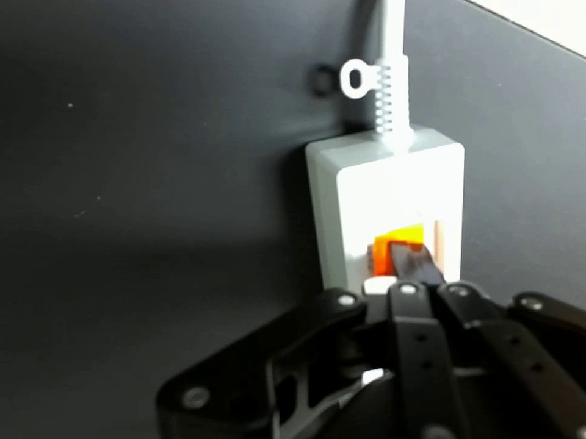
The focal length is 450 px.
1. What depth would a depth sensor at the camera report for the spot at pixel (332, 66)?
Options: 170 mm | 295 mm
170 mm
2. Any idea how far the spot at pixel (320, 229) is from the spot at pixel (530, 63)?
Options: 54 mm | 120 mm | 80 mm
120 mm
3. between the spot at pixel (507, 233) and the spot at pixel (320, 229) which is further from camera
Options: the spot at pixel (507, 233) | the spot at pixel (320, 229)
the spot at pixel (507, 233)
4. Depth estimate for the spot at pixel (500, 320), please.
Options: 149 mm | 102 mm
102 mm
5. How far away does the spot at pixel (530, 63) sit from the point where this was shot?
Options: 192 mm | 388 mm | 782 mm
192 mm
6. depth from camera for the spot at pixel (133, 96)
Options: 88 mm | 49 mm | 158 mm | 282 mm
158 mm
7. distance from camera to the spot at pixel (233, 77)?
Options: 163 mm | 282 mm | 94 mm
163 mm
